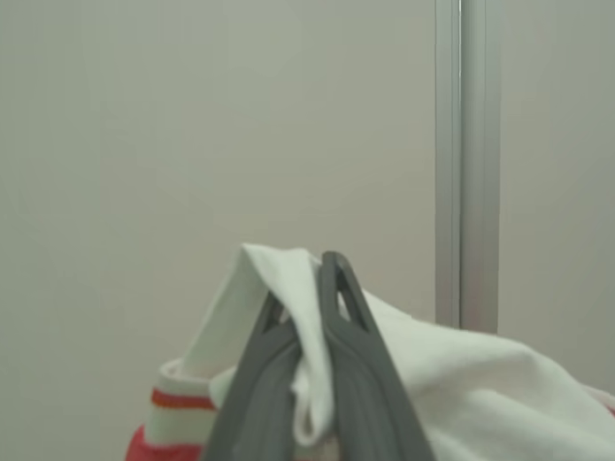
How far off is the surface at (376,247) from whoever took this picture?
Approx. 40.8 centimetres.
How far off is the pale wall at pixel (25,151) from whoever took this picture?
Approx. 35.4 centimetres.
How far off is the surface at (580,212) from whoever took this picture?
Approx. 44.2 centimetres.
How far off is the surface at (85,88) from whoever took this picture?
Approx. 36.4 centimetres.
How far off is the surface at (519,111) from whoever took this picture?
Approx. 42.3 centimetres.
